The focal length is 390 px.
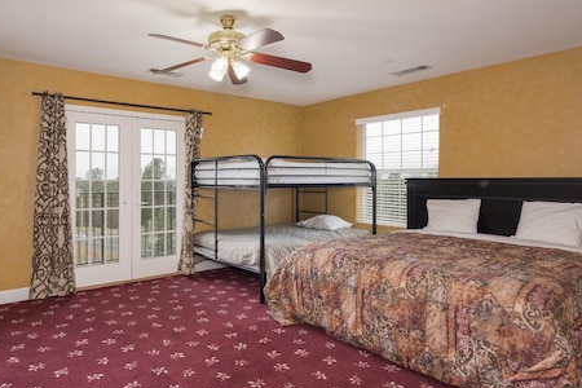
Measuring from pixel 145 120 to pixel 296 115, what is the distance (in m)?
2.53

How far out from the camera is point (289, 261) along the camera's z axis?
342 cm

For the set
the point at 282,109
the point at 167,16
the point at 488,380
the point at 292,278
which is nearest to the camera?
the point at 488,380

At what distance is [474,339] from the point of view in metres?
2.27

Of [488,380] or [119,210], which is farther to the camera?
[119,210]

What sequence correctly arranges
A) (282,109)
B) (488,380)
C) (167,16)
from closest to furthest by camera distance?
(488,380) < (167,16) < (282,109)

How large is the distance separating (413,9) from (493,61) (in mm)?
1713

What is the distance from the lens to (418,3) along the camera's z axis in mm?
2754

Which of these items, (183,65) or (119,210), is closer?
(183,65)

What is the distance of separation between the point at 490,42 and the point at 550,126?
3.43 ft

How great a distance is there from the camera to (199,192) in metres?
5.13

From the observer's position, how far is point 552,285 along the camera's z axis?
2.28 m

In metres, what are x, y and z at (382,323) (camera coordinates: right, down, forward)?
(0.59, 0.86, 2.69)

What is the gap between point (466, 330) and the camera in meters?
2.30

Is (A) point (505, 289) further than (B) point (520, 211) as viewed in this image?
No

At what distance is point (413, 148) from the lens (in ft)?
16.3

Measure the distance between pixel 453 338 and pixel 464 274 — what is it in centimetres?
37

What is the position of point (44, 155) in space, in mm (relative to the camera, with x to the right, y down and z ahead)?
(-2507, -388, 3781)

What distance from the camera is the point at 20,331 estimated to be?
2.98m

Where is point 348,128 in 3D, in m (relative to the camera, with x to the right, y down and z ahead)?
(0.78, -0.92, 5.64)

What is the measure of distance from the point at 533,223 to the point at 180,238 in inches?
147

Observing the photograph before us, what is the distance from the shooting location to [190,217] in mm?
4845

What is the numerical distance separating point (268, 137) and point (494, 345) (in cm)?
429
